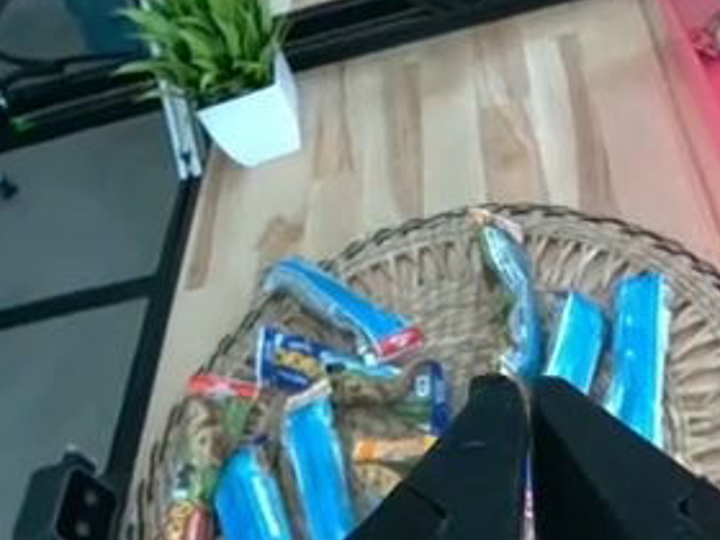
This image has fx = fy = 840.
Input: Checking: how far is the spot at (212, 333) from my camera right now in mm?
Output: 575 mm.
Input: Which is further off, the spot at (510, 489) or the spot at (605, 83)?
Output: The spot at (605, 83).
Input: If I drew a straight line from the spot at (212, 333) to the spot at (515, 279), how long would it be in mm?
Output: 216 mm.
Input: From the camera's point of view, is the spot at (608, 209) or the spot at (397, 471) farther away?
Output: The spot at (608, 209).
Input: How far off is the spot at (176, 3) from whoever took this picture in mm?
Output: 598 mm.
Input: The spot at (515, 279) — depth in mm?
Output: 475 mm.
